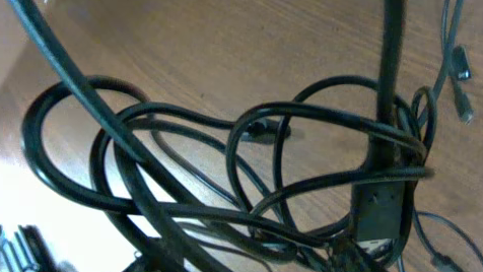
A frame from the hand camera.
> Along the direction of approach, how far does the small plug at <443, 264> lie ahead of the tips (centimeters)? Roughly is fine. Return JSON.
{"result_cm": 12}
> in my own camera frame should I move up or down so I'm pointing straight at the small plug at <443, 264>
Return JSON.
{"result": "down"}
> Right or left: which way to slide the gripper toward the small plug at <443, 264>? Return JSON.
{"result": "right"}
